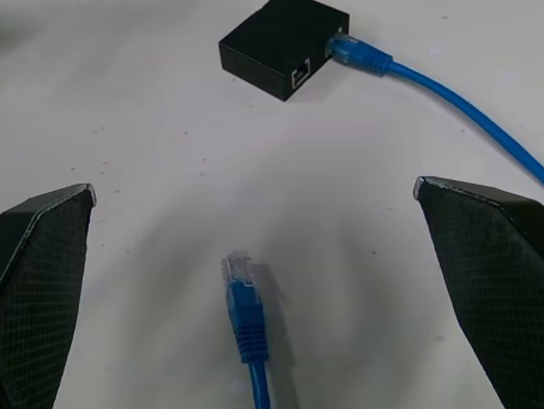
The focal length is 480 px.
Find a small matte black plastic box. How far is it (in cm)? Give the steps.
Position in the image: (276, 49)
Edge pixels: (245, 79), (322, 5)
Size in the image = √((322 − 245)² + (79 − 5)²) = 107 px
Actual size ≈ 5.5 cm
Distance = focal length × actual size / size in the image = 480 × 5.5 / 107 = 24.7 cm
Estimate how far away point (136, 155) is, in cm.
23.1
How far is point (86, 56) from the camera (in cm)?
27.9
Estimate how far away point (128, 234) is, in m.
0.207
